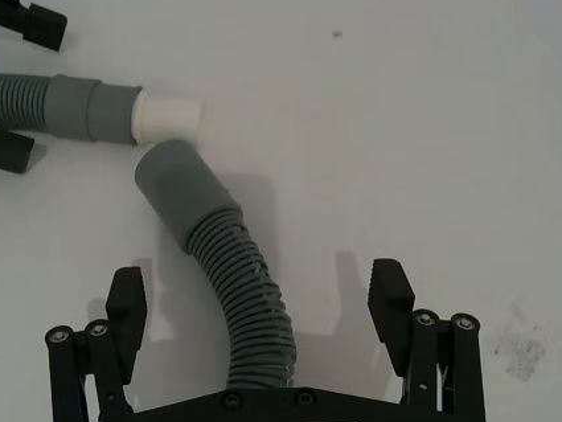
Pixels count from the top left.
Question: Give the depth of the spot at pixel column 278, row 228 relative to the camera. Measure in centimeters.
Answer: 20.0 centimeters.

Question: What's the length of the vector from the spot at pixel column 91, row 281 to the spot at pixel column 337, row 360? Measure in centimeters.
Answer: 9.3 centimeters.

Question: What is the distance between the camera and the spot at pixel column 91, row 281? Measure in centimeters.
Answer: 18.5 centimeters.

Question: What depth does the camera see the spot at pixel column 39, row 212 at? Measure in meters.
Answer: 0.197 meters.

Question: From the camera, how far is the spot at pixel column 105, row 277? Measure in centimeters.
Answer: 18.6 centimeters.

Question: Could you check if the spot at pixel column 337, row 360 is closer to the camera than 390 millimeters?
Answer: Yes.

